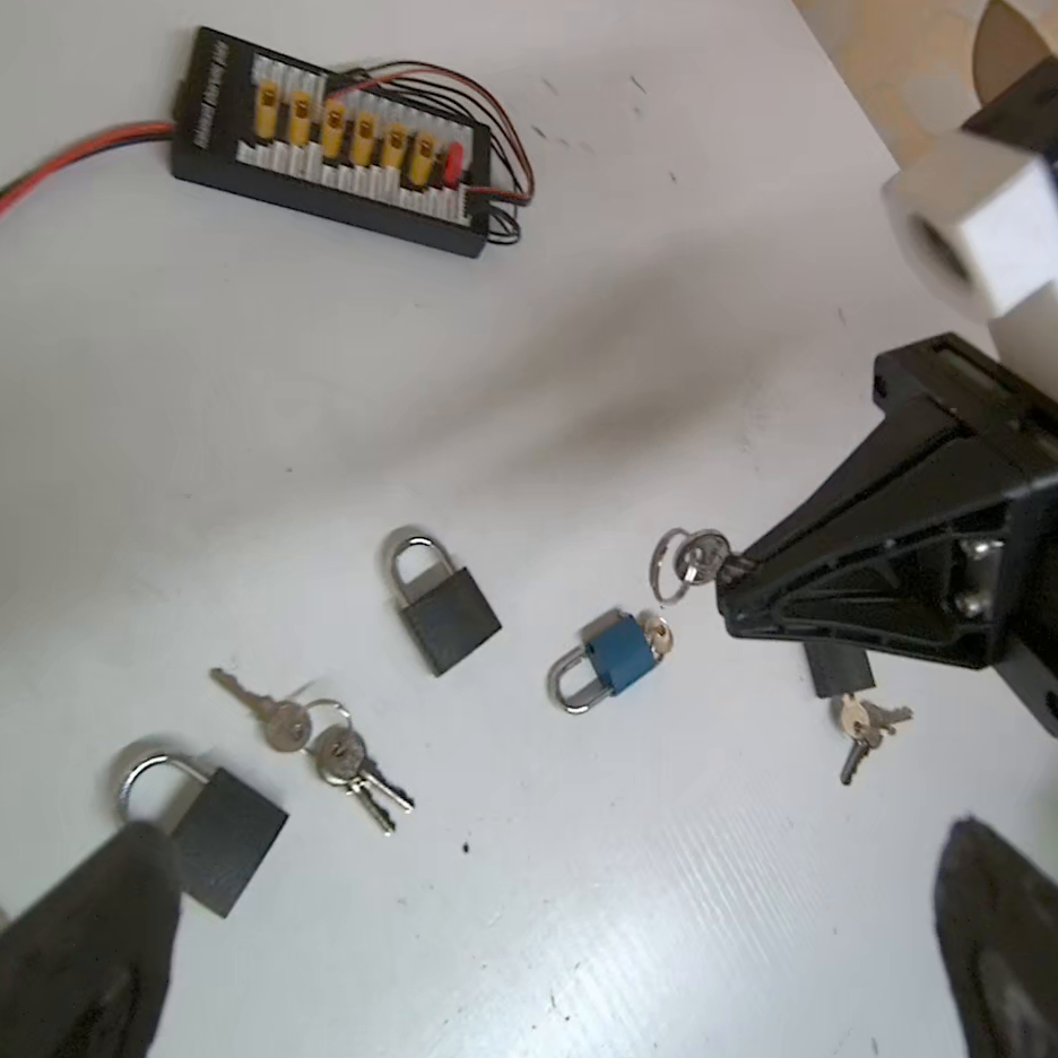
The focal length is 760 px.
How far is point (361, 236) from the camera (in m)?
0.354
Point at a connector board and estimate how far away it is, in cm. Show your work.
Position in the image: (363, 159)
Opposite edges: (320, 216), (355, 91)
Size in the image = √((355 - 320)² + (216 - 91)²) = 130 px
Real size ≈ 6.1 cm
Depth = focal length · real size / size in the image = 760 · 6.1 / 130 = 35.7 cm
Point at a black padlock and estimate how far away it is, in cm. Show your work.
Position in the image: (453, 621)
Opposite edges: (402, 535), (470, 653)
Size in the image = √((470 - 402)² + (653 - 535)²) = 136 px
Real size ≈ 5.2 cm
Depth = focal length · real size / size in the image = 760 · 5.2 / 136 = 29.1 cm
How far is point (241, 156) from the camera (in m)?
0.321
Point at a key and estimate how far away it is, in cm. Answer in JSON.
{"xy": [287, 729], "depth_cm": 26.5}
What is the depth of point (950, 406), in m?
0.213
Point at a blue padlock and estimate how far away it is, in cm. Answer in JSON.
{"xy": [626, 649], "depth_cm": 32.9}
